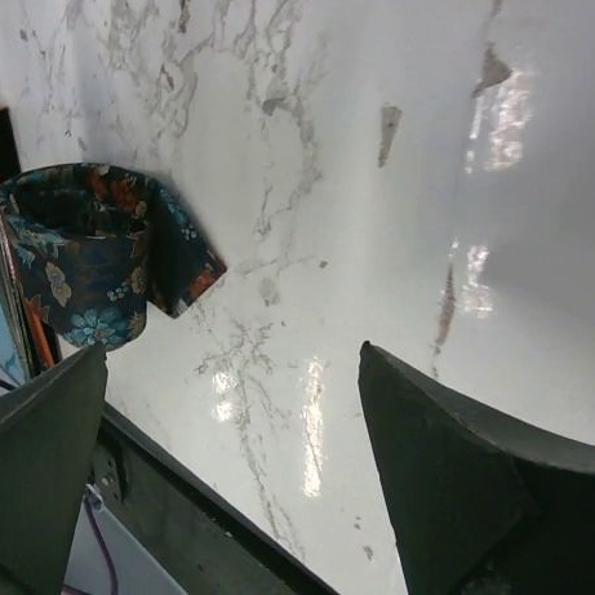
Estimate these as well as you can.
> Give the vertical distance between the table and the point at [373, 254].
0 millimetres
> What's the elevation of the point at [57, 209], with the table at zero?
26 millimetres
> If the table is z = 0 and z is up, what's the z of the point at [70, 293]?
57 millimetres
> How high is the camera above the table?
158 millimetres
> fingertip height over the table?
72 millimetres
